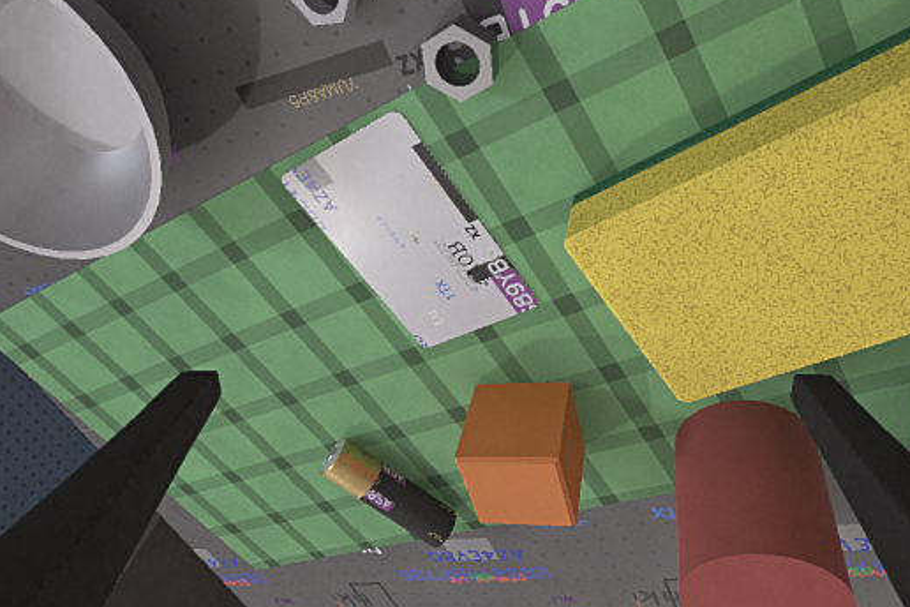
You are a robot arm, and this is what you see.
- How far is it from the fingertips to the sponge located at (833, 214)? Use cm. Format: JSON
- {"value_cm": 11}
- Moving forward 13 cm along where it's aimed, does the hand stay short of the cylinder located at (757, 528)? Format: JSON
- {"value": false}
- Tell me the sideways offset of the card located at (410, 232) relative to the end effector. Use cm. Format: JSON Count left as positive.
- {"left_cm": 3}
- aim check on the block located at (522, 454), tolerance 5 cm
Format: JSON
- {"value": false}
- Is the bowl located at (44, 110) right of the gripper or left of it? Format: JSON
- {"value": "left"}
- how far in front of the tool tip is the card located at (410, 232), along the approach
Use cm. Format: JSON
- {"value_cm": 12}
